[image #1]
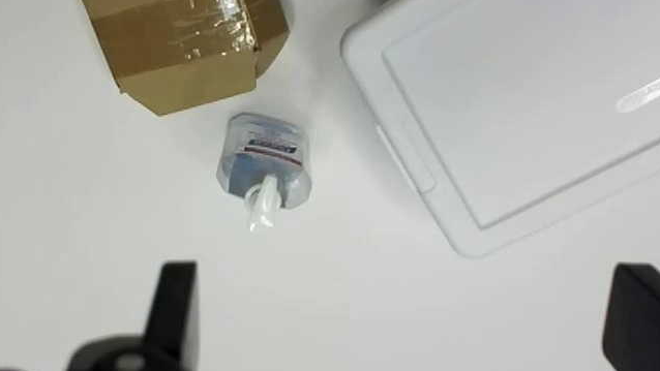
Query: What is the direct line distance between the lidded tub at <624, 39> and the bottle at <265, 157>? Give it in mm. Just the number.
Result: 258
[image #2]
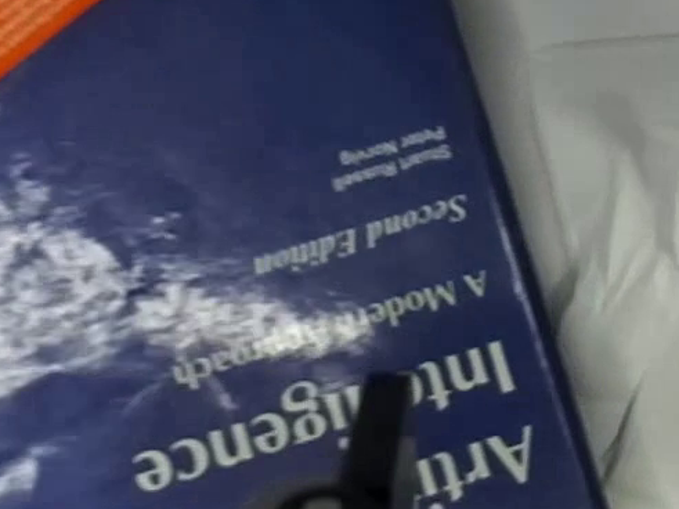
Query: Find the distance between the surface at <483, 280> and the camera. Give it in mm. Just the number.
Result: 293
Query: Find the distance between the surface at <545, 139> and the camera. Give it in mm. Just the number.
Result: 341
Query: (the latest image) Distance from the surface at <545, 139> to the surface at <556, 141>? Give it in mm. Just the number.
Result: 4
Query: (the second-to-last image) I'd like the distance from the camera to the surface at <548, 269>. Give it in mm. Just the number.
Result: 735
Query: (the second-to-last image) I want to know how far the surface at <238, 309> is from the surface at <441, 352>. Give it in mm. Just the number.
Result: 208
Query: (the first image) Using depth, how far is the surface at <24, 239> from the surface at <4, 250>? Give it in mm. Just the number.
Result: 23
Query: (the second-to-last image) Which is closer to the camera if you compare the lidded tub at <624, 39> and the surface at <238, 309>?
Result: lidded tub at <624, 39>
